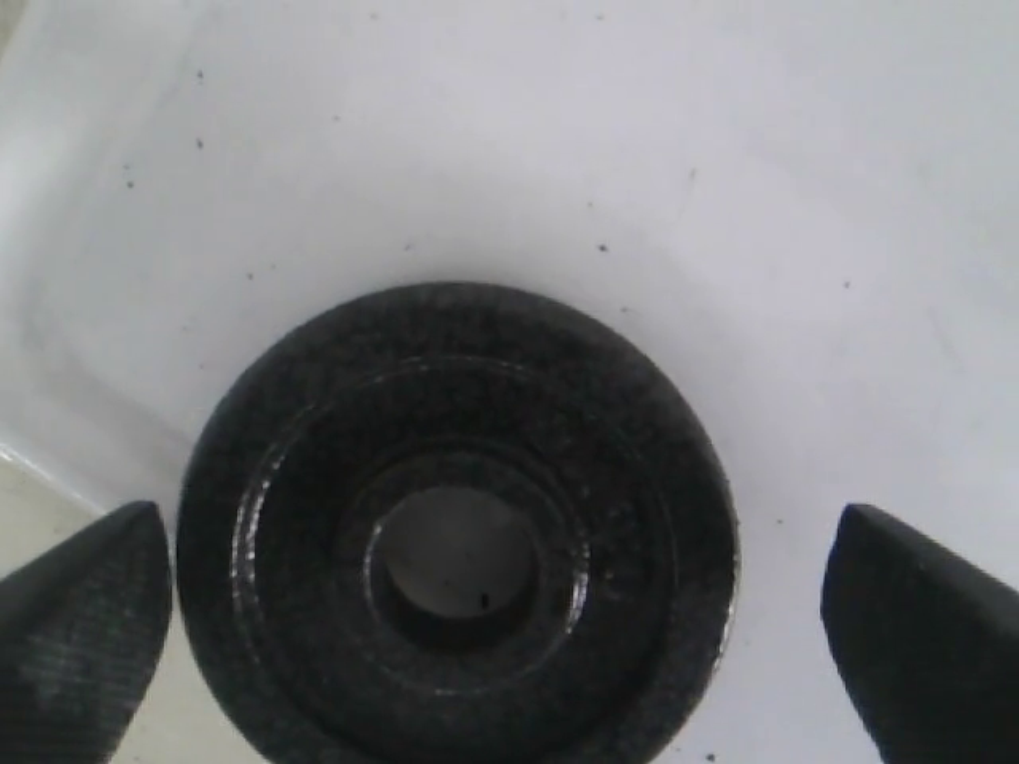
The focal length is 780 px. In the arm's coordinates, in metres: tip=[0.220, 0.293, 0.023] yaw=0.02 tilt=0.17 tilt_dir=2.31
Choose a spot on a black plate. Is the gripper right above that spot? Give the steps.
Black plate: at (460, 540)
Spot straight below the gripper: (510, 526)
Error right in the image ~ -0.010 m
Error up in the image ~ -0.009 m
Image right, in the arm's axes = (cos(yaw), sin(yaw)) = (cos(0.02), sin(0.02)) = (1.000, 0.020)
Image up, in the arm's axes = (-sin(yaw), cos(yaw)) = (-0.020, 1.000)
Move = error right * image right + error up * image up = -0.010 * (1.000, 0.020) + (-0.009) * (-0.020, 1.000) = (-0.010, -0.009) m
New position = tip + move = (0.220, 0.293) + (-0.010, -0.009) = (0.210, 0.284) m
Length of the move = sqrt((-0.010)**2 + (-0.009)**2) = 0.013 m
Lined up (within 0.02 m)? 0.013 < 0.02, so yes
